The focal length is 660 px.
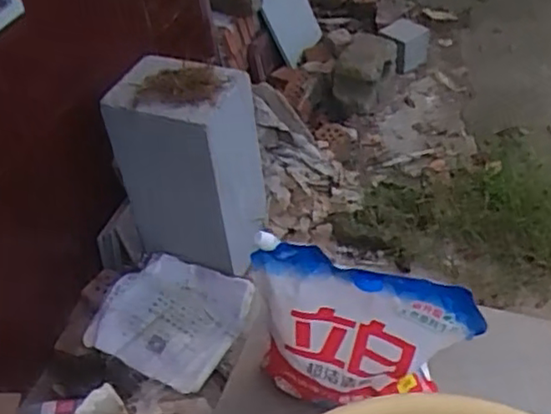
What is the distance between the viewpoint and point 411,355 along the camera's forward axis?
39.16 inches

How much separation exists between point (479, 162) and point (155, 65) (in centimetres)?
120.9

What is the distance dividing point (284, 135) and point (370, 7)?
1.117 metres

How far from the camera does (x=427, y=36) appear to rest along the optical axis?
8.996 ft

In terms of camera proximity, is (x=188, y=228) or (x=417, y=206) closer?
(x=188, y=228)

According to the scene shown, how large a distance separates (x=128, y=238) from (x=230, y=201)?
0.323m

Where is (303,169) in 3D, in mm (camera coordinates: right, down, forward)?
(86, -116, 2035)

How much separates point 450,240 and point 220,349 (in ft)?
2.495

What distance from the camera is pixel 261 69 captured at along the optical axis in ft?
8.261

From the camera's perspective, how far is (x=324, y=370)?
1058mm

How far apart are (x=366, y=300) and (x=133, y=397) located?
89.4 cm

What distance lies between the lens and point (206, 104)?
150.0 centimetres

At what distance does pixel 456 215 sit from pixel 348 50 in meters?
0.761

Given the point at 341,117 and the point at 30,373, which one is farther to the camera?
the point at 341,117

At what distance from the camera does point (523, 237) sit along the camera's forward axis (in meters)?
1.990

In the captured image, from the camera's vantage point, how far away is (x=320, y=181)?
204.4cm

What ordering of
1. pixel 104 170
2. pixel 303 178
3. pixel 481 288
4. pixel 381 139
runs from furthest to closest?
pixel 381 139, pixel 303 178, pixel 481 288, pixel 104 170

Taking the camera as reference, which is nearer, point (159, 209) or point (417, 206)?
point (159, 209)

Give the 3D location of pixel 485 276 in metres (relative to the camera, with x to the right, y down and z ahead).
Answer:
(0.588, 0.194, 1.866)

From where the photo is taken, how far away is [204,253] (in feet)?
5.867

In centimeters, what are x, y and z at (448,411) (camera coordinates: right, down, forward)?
(15.1, 17.8, 57.9)

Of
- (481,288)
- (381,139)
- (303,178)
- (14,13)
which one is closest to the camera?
(14,13)

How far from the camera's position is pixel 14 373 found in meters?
1.679
